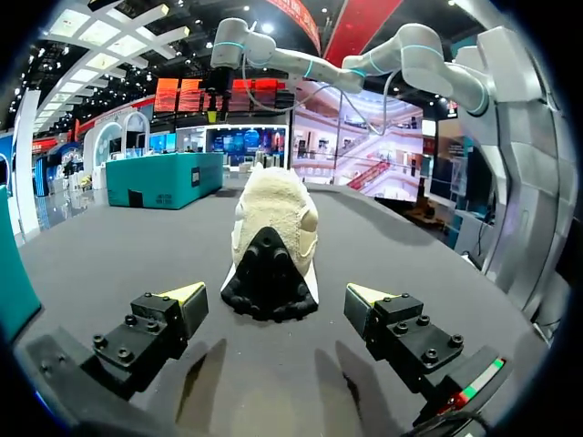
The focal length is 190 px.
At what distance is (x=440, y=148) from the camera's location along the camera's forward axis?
3.602 meters

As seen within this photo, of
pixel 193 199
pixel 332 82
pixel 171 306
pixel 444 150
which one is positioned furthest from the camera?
pixel 444 150

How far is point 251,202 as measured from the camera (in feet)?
0.427

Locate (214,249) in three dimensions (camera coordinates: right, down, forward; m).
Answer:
(-0.101, 0.048, 0.263)

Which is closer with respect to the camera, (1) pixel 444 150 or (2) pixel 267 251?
(2) pixel 267 251

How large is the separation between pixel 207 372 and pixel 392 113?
308.1cm

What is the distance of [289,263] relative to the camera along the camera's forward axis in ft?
0.428

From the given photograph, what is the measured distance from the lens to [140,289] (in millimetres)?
155

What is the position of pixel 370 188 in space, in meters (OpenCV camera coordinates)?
(1.211, -0.404, 2.513)

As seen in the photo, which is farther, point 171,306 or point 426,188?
point 426,188

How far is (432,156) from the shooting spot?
12.936 feet

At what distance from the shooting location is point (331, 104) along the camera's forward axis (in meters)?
2.122

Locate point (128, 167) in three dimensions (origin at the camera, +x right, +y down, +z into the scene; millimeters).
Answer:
(-426, -136, 388)

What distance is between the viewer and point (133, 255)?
213mm

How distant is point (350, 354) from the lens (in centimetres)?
11.1

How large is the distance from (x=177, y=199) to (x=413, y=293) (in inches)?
19.78

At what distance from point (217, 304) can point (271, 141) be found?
5.463 metres

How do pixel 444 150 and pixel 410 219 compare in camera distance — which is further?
pixel 444 150

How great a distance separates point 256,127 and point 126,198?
5.225 m

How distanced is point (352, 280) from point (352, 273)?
1.6 centimetres

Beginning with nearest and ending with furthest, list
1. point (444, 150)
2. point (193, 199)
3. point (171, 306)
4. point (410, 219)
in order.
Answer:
point (171, 306) < point (193, 199) < point (410, 219) < point (444, 150)

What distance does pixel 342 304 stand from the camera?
6.68 inches

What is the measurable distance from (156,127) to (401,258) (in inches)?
261.90
